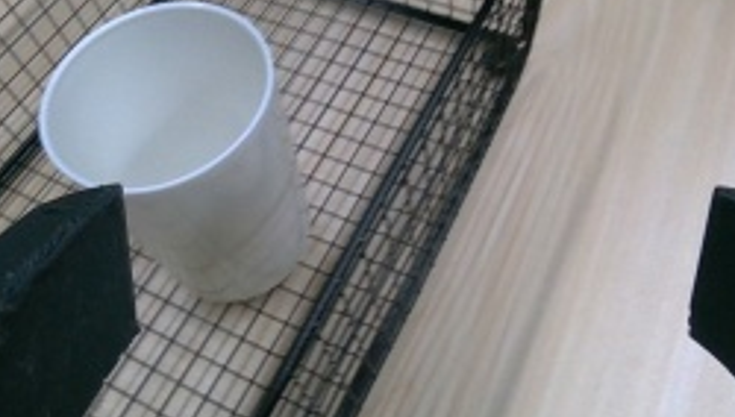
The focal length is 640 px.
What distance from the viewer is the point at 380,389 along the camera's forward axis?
0.254 metres

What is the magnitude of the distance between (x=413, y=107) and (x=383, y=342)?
0.117 m

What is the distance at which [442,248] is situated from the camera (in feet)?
0.918

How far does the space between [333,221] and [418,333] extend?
0.062m

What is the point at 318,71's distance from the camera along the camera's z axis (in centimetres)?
33.0

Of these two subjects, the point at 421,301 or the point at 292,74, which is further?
the point at 292,74

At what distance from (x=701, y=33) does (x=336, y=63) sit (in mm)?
188

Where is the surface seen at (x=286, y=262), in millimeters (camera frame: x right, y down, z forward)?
(-33, 22, 259)

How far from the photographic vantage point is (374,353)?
254 millimetres

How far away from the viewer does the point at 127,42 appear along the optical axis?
212mm

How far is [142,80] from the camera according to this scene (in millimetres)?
226

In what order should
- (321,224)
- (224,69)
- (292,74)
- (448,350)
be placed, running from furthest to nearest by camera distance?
(292,74) > (321,224) > (448,350) > (224,69)

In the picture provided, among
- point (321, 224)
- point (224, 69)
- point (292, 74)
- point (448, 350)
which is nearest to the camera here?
point (224, 69)

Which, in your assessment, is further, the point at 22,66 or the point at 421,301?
the point at 22,66

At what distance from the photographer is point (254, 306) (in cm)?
27.1

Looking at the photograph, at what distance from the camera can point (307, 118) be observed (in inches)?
12.42

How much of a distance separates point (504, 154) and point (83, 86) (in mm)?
184

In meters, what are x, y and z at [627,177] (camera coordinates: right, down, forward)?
(0.117, -0.014, 0.289)

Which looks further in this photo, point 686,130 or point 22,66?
point 22,66

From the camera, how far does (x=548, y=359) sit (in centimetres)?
25.4

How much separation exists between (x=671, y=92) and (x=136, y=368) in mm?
275

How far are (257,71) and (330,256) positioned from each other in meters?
0.095

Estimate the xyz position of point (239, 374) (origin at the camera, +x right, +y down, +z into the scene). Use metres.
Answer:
(-0.051, 0.066, 0.257)
